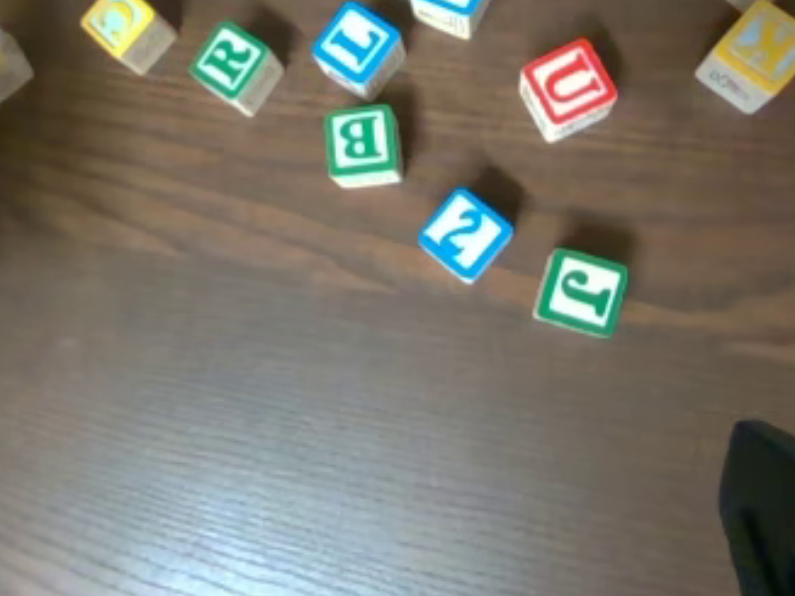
> Which side of the image has the green-framed cube @ (579, 302) in it, left or right?
Right.
> Measuring x from the photo's centre, increasing to the right, is the green-framed cube @ (579, 302)'s horizontal error positive or negative?
Positive.
